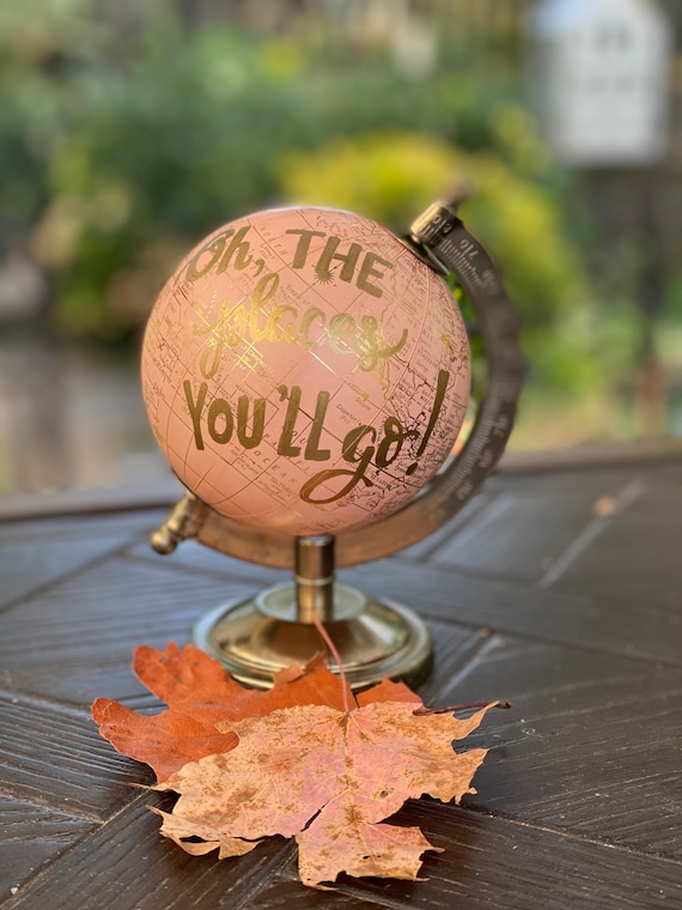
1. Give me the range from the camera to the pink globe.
52.9 centimetres
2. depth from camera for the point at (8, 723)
57.4 centimetres
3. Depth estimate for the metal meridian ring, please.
62.4 centimetres
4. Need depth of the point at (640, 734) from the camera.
56.9 centimetres
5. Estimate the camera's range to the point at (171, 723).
53.9 centimetres
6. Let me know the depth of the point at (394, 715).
52.7 centimetres
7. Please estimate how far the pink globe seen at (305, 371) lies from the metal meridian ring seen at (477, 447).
12.0 centimetres
